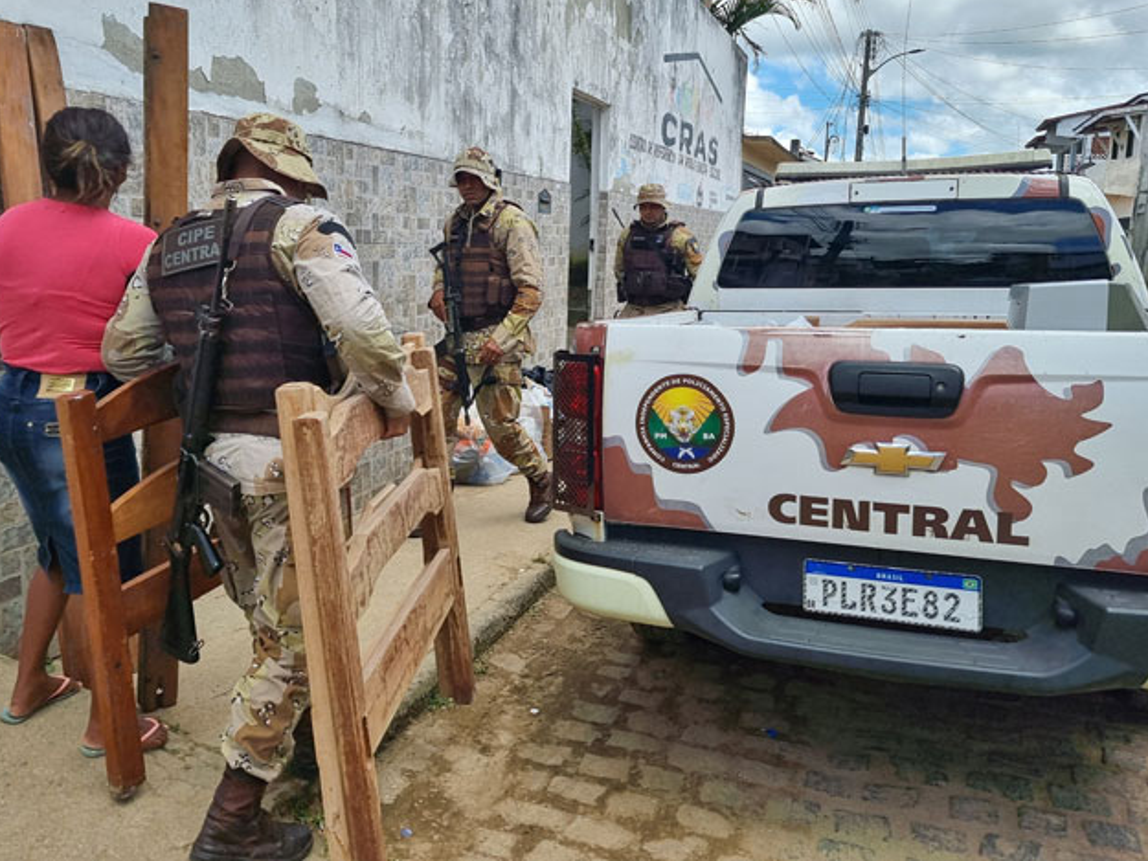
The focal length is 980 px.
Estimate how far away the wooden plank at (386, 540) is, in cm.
258.2
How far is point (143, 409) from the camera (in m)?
2.562
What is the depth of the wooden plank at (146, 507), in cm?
256.4
